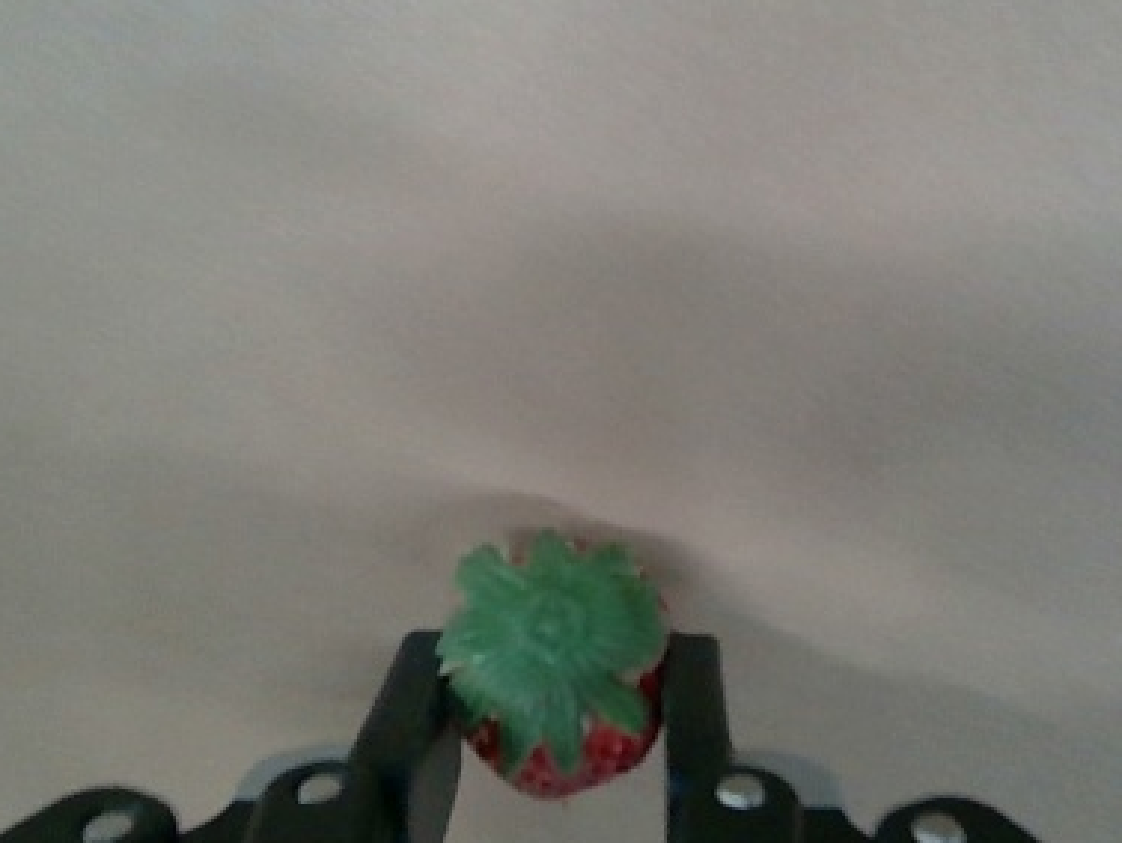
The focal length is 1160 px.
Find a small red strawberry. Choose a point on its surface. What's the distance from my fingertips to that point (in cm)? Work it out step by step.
Where the fingertips would meet: at (565, 704), depth ≈ 16.4 cm
Small red strawberry: at (552, 650), depth ≈ 13.9 cm
Forward = object depth − fingertip depth = 13.9 − 16.4 = -2.5 cm
Right of the fingertips ≈ 0.0 cm
Down from the fingertips ≈ -1.6 cm
Straight-line distance = √(forward² + right² + down²) = √((-2.5)² + 0.0² + (-1.6)²) = 3.0 cm
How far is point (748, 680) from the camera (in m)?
0.171
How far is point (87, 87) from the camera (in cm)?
15.9
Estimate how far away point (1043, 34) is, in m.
0.153
